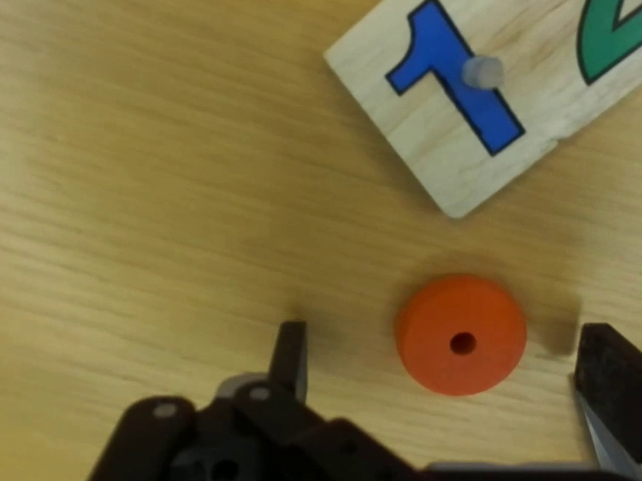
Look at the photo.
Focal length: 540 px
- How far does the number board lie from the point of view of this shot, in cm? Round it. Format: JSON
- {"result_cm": 13}
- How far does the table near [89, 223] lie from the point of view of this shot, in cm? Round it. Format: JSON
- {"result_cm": 15}
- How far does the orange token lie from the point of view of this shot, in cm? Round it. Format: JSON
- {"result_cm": 15}
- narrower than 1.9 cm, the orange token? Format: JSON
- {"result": false}
